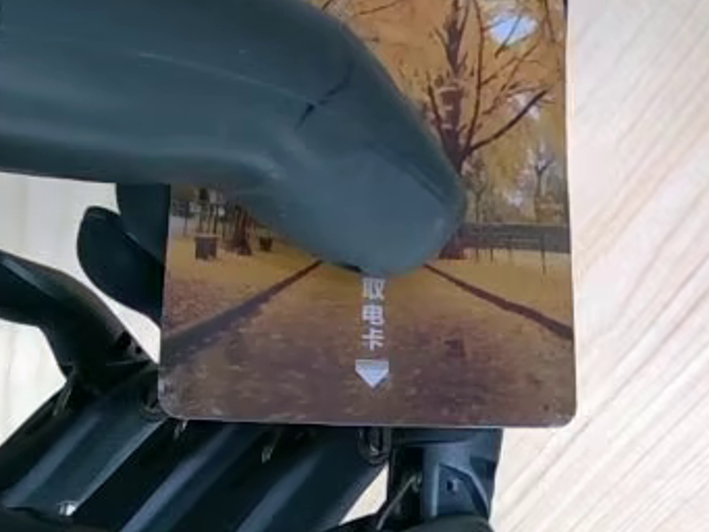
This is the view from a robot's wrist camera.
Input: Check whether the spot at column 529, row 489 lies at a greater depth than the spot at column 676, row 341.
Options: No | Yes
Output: Yes
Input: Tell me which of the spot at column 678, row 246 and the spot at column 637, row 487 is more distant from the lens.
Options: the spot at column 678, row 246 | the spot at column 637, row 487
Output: the spot at column 637, row 487
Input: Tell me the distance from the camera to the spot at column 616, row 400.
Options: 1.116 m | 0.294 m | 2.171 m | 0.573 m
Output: 0.294 m
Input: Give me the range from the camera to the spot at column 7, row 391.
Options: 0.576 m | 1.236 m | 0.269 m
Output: 0.269 m
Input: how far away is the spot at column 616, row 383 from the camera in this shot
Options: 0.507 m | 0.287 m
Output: 0.287 m
